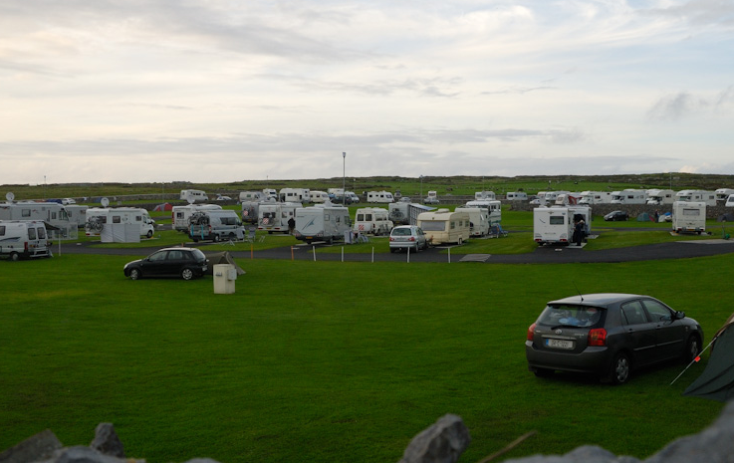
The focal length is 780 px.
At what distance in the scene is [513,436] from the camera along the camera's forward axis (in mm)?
11413

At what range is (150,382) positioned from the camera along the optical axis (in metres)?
15.5

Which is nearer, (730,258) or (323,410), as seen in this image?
(323,410)

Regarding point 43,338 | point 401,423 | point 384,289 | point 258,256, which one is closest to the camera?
point 401,423

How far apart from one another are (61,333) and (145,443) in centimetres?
1149

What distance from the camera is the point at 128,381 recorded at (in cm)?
1556

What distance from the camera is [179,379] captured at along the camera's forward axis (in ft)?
51.7

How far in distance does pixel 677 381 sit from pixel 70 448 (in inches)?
479

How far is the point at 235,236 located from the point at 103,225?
13022 millimetres

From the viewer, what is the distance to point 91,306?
27.0 metres

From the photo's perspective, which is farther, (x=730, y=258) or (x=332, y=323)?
(x=730, y=258)

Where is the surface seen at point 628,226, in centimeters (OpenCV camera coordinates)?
(2467, -45, 7372)

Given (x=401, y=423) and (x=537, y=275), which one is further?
(x=537, y=275)

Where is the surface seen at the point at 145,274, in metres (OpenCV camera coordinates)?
(-10.17, 1.97, 35.43)

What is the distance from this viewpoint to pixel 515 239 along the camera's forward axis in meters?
57.3

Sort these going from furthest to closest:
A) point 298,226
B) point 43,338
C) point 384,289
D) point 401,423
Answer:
point 298,226
point 384,289
point 43,338
point 401,423

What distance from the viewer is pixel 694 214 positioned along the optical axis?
58.2 m

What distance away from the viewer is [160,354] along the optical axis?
1839 centimetres

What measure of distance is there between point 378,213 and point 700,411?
5562cm

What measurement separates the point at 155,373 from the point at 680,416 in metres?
10.2

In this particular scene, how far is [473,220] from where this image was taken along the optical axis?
2391 inches

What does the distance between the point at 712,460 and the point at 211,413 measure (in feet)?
32.8

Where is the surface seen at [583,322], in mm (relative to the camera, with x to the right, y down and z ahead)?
(4086, 1718, 14733)
